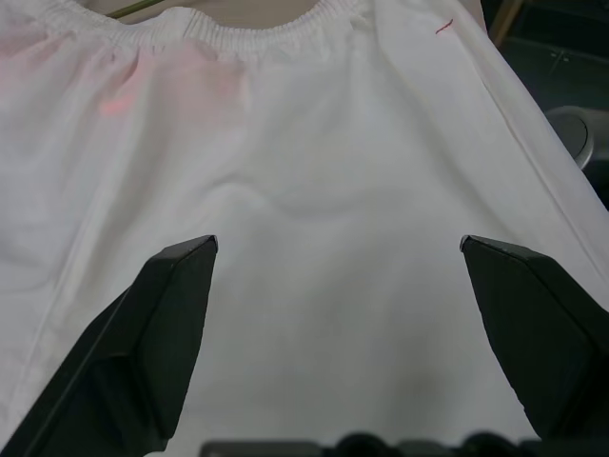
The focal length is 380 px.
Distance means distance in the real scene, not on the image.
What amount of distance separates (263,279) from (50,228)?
0.373ft

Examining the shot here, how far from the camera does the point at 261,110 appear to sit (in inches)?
8.37

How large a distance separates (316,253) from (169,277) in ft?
0.363

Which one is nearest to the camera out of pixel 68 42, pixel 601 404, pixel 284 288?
pixel 601 404

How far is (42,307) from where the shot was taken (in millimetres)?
172

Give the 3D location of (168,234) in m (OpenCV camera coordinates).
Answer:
(-0.067, 0.003, 0.185)

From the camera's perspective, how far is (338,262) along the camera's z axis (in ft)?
0.577

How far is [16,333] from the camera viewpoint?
167 millimetres

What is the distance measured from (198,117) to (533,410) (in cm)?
20.1

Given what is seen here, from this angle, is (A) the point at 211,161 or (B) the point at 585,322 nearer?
(B) the point at 585,322

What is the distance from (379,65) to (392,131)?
0.044 meters

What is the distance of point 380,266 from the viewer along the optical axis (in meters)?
0.173

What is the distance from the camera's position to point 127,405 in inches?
2.49

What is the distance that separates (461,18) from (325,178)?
12.9 cm

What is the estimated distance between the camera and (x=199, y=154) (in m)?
0.203

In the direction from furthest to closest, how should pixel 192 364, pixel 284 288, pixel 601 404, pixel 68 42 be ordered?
pixel 68 42, pixel 284 288, pixel 192 364, pixel 601 404

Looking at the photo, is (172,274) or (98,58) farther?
(98,58)

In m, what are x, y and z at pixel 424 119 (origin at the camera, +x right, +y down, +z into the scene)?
(0.065, -0.059, 0.202)

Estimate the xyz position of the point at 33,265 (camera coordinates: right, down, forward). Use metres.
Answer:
(-0.132, 0.018, 0.182)

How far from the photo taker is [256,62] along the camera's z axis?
226 mm

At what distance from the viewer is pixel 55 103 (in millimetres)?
222

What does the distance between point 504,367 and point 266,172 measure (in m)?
0.144

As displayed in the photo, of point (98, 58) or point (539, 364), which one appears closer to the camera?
point (539, 364)
